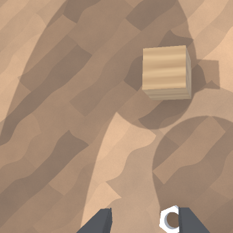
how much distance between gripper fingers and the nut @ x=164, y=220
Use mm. The nut @ x=164, y=220 is 101 millimeters away.
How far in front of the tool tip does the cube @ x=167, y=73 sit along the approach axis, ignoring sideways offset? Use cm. About 11.2 centimeters along the axis.
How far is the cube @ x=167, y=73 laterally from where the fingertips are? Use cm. Roughly 1.2 centimeters to the right.
